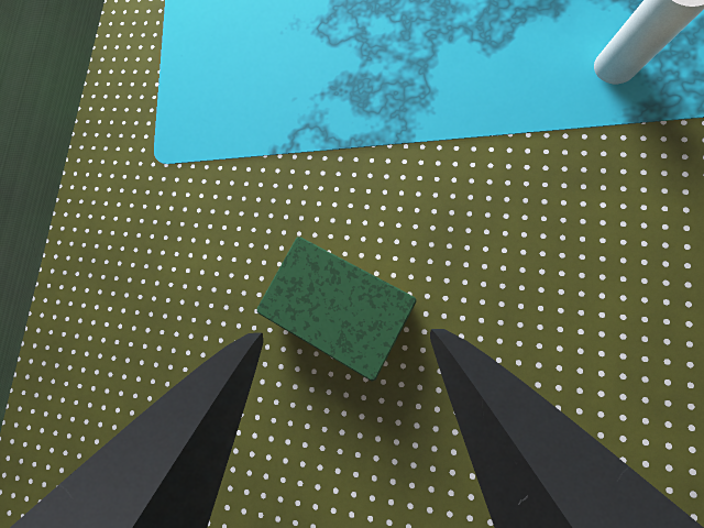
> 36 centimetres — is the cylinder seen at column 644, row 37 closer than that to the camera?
Yes.
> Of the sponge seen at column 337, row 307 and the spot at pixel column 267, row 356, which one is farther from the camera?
The spot at pixel column 267, row 356.
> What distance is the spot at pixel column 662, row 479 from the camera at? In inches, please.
7.3 inches.
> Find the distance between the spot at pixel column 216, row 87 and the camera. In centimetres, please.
26.4 centimetres.
